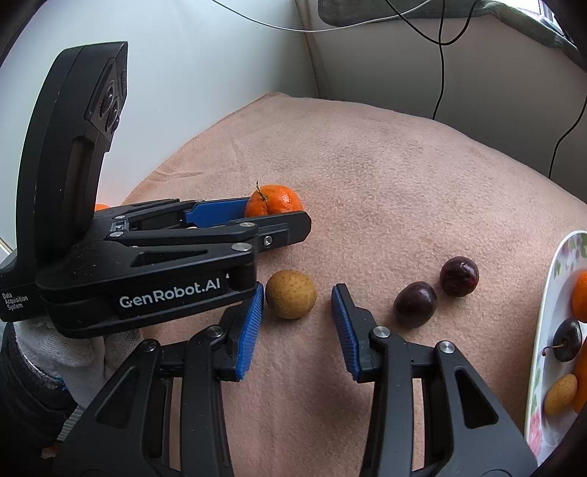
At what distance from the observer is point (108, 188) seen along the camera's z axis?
22.0cm

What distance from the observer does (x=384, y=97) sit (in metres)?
0.34

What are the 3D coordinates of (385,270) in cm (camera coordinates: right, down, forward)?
(5.4, 2.3, 12.6)

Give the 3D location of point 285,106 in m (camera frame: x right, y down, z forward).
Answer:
(-0.015, -0.185, 0.299)

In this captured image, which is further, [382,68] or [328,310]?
[382,68]

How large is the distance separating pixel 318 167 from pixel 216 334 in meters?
0.16

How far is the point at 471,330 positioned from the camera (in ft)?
0.29

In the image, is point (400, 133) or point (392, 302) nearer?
point (392, 302)

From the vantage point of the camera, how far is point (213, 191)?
0.695ft

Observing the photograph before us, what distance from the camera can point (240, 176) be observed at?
21.6 centimetres

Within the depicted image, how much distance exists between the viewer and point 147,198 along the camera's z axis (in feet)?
0.79

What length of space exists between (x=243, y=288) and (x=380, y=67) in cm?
41.7

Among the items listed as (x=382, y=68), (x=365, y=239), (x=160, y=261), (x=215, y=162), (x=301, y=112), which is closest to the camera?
(x=160, y=261)

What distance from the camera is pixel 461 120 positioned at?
0.26 meters

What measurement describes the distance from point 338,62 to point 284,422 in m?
0.51

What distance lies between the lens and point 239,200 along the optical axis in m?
0.16

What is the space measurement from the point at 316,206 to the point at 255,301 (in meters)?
0.09
